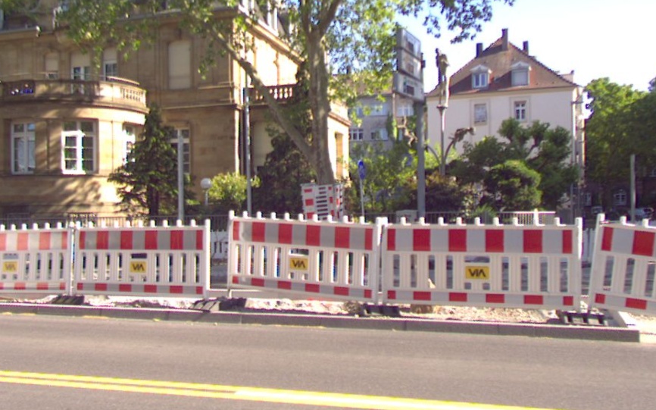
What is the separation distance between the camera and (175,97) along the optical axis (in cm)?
3524

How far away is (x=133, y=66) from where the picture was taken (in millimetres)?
35811

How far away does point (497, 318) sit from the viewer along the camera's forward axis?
1088cm

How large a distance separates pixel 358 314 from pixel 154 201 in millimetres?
20160

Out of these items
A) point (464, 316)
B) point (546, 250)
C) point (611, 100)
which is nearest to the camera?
point (546, 250)

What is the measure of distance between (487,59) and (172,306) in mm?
59471

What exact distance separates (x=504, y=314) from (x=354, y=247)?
3.14 meters

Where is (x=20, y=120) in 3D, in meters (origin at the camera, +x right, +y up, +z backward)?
(-13.43, 3.62, -32.05)

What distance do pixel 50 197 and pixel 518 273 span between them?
20.0 m

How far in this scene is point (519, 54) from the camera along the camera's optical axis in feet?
220

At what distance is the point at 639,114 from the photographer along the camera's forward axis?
220 ft

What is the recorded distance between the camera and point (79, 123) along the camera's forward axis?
32.7m

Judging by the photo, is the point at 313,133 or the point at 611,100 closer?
the point at 313,133

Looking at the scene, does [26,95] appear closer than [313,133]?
No

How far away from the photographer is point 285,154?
28.2 m

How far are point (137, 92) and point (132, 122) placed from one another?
150cm

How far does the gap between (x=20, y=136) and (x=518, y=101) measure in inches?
1733

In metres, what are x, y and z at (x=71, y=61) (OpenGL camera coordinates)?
(-12.85, 6.96, -36.94)

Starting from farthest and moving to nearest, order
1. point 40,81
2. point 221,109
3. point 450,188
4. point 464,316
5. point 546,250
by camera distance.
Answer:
point 221,109, point 40,81, point 450,188, point 464,316, point 546,250

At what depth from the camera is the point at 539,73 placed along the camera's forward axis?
65.1 m

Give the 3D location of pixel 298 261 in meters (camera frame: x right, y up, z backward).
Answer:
(-0.93, -1.65, -22.76)

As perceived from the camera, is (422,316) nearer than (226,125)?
Yes

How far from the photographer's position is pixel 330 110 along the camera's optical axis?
23.8m
